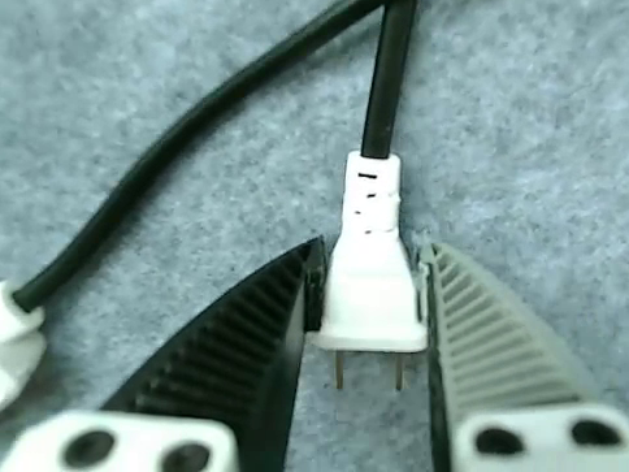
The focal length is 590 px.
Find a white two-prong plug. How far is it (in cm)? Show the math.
Location: (371, 308)
Opposite edges: (369, 350), (378, 159)
Apparent span = √((378 − 369)² + (350 − 159)²) = 191 px
Actual span ≈ 3.7 cm
Distance from the camera = focal length × actual span / apparent span = 590 × 3.7 / 191 = 11.4 cm
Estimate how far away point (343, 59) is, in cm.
10.6
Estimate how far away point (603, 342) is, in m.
0.14
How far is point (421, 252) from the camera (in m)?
0.12
